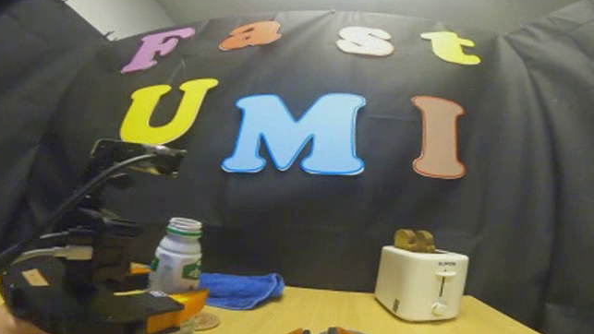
### How far off is point column 305, row 302 from whoever took this picture, in m? Number only.
0.526

### How far off is point column 427, row 302 from whoever took this picture, in m? Number only.
0.417

### Distance between point column 232, row 164 and point column 474, row 83 please
(Unit: m) Number only.
0.884

### Estimate the distance that separates point column 305, row 302 and point column 254, row 98. (Unit: m) Number only.
0.640

